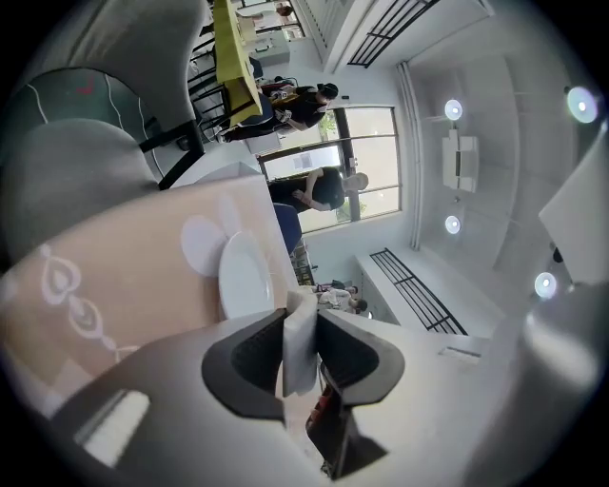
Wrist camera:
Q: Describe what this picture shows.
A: A sideways fisheye view from a gripper holding something white shows a table with a patterned peach cloth and a plate, with chairs, a yellow-covered table, several people and a bright window in the room beyond.
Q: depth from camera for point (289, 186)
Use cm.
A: Approx. 140 cm
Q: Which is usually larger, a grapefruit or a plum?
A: A grapefruit is usually larger than a plum.
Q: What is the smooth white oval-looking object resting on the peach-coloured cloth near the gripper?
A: It is a white plate.
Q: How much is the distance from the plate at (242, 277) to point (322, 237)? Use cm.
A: Approx. 451 cm
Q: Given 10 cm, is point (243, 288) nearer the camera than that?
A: Nope
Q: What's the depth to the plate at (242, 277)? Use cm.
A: Approx. 17 cm
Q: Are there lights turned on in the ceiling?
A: Yes, several round ceiling lights are on.
